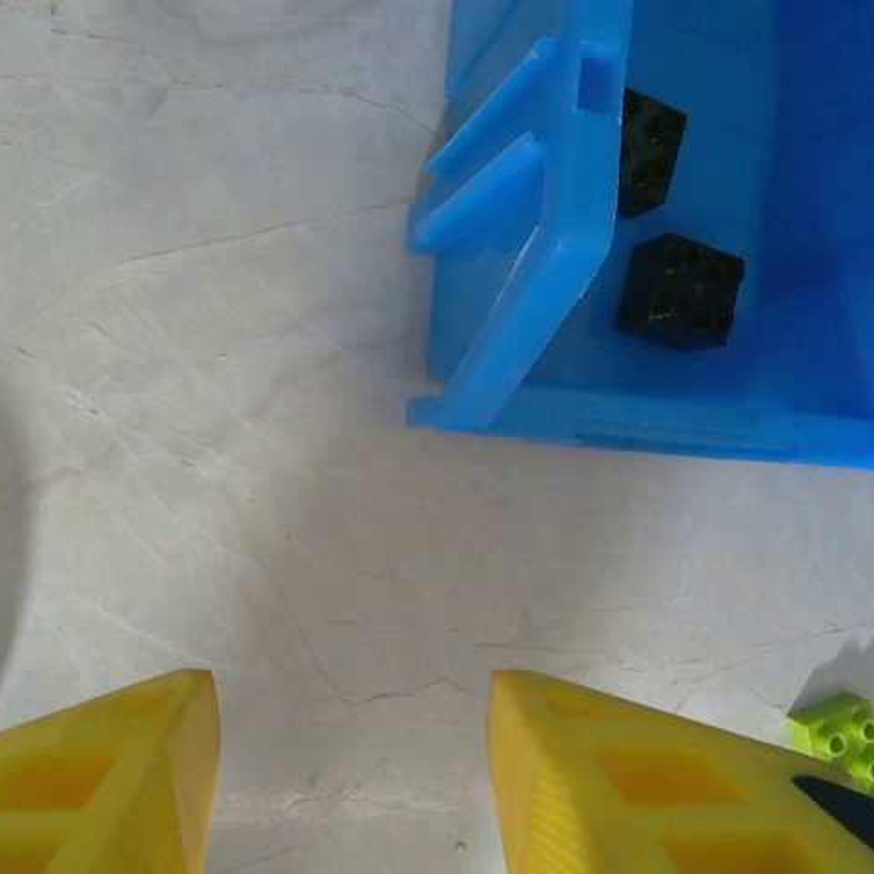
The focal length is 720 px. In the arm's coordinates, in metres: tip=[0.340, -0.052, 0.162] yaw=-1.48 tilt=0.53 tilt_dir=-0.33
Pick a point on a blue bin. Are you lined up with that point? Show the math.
Blue bin: pixel (807, 164)
Where the gripper would land: (245, 560)
Offset right in the picture ~ 0.194 m
Offset up in the picture ~ 0.135 m
Picture right, in the arm's axes = (cos(yaw), sin(yaw)) = (cos(-1.48), sin(-1.48)) = (0.091, -0.996)
Picture up, in the arm's axes = (-sin(yaw), cos(yaw)) = (0.996, 0.091)
Move = offset right * picture right + offset up * picture up = 0.194 * (0.091, -0.996) + 0.135 * (0.996, 0.091) = (0.152, -0.181) m
Target = tip + move = (0.340, -0.052) + (0.152, -0.181) = (0.492, -0.233) m
Distance to move = sqrt(0.152**2 + (-0.181)**2) = 0.236 m
Lined up (within 0.02 m)? 0.236 >= 0.02, so no
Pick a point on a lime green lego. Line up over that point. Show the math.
Lime green lego: pixel (840, 729)
Where the gripper would land: (245, 560)
Offset right in the picture ~ 0.224 m
Offset up in the picture ~ -0.072 m
Picture right, in the arm's axes = (cos(yaw), sin(yaw)) = (cos(-1.48), sin(-1.48)) = (0.091, -0.996)
Picture up, in the arm's axes = (-sin(yaw), cos(yaw)) = (0.996, 0.091)
Move = offset right * picture right + offset up * picture up = 0.224 * (0.091, -0.996) + (-0.072) * (0.996, 0.091) = (-0.051, -0.230) m
Target = tip + move = (0.340, -0.052) + (-0.051, -0.230) = (0.289, -0.282) m
Distance to move = sqrt((-0.051)**2 + (-0.230)**2) = 0.236 m
Lined up before the move (within 0.02 m)? 0.236 >= 0.02, so no
